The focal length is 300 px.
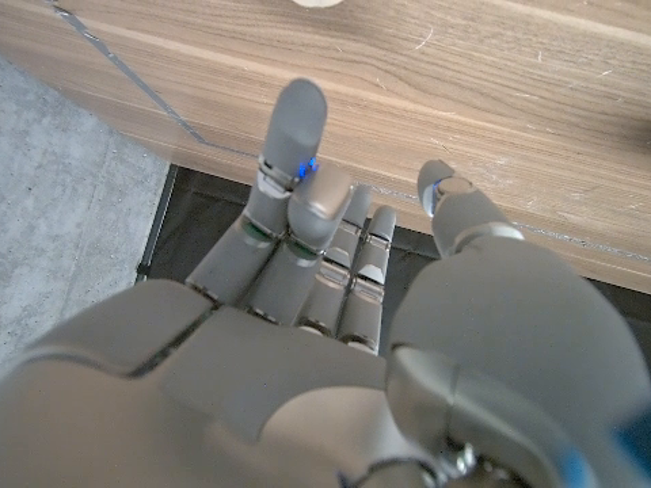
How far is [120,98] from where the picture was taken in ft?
1.499

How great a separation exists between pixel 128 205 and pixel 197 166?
7.16 inches

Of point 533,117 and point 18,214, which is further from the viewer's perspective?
point 18,214

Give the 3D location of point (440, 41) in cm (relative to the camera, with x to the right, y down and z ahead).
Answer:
(7.3, -11.8, 19.2)

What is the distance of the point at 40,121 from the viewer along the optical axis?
20.02 inches

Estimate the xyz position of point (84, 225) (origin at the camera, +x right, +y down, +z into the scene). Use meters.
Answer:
(-0.487, -0.033, 0.637)

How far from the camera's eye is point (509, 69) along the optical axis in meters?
0.197

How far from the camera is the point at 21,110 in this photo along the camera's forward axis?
48.0 centimetres

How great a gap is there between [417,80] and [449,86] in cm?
2.5

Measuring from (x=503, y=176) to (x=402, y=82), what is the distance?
18.4 cm

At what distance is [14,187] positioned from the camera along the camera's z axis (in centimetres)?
49.5

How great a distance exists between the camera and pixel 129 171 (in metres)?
0.715

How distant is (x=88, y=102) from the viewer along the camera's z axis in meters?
0.515

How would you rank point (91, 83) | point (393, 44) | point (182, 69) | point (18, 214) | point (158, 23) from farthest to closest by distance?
point (18, 214)
point (91, 83)
point (182, 69)
point (158, 23)
point (393, 44)

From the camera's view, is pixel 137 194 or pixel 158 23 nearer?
pixel 158 23

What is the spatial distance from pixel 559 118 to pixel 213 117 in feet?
1.283

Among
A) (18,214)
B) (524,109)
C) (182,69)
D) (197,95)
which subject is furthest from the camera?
(18,214)

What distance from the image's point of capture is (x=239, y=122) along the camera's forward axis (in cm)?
41.7

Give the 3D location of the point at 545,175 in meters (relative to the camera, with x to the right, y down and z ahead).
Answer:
(0.233, -0.066, 0.313)

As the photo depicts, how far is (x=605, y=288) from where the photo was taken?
71.8cm

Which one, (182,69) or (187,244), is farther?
(187,244)

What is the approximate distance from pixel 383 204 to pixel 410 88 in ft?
1.187

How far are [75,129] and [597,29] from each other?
0.726 metres
